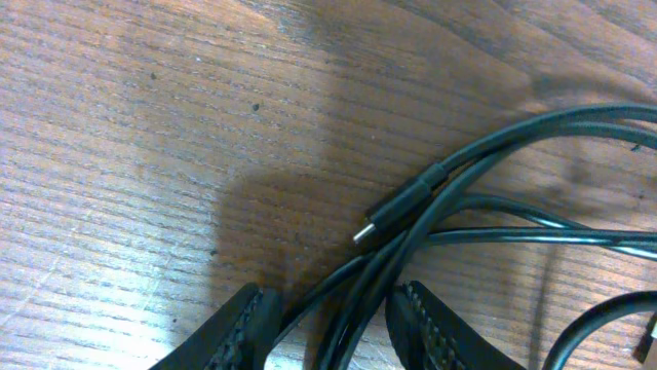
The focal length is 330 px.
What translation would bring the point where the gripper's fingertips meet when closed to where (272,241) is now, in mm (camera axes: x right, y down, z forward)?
(-16, -18, 2)

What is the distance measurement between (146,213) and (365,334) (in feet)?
0.240

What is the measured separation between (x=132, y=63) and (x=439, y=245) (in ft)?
0.336

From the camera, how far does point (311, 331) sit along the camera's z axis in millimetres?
99

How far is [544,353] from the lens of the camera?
0.357ft

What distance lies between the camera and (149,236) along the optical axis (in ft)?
0.305

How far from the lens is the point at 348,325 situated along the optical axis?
3.85 inches

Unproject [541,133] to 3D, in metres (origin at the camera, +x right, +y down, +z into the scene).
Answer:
(0.065, -0.016, 0.103)

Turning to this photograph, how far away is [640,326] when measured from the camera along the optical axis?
0.368 feet

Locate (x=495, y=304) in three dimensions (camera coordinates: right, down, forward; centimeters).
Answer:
(5.2, 3.8, 10.6)

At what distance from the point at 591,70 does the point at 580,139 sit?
22mm

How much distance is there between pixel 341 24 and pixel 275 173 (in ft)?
0.156

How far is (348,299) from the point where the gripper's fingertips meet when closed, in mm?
6

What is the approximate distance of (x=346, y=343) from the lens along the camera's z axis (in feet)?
0.319

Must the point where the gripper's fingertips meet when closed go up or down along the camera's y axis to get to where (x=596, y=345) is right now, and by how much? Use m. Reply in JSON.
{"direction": "down", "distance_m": 0.020}

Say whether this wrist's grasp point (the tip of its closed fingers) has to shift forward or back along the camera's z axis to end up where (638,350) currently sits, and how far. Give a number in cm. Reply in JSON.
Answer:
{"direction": "forward", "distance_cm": 1.7}

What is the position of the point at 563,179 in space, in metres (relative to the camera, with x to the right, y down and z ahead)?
(0.075, -0.002, 0.107)

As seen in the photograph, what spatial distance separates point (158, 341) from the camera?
94 millimetres

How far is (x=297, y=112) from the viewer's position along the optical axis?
96mm

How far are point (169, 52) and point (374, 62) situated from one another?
0.190 feet

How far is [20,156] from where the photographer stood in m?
0.089

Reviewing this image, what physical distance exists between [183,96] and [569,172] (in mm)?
121
